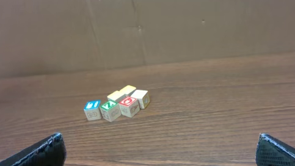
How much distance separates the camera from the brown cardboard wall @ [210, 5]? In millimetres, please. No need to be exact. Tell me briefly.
I'd estimate 523 millimeters.
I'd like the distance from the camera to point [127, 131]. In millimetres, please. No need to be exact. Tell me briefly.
Estimated at 387 millimeters.
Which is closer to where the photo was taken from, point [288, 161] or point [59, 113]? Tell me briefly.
Point [288, 161] is in front.
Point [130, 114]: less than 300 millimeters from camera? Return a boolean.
False
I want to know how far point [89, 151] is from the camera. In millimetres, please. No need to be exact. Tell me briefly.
The depth is 364 millimeters.
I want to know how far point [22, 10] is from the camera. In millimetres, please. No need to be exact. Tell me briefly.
Point [22, 10] sits about 655 millimeters away.
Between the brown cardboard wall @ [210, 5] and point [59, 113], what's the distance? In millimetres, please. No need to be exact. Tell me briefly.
Estimated: 482 millimeters.
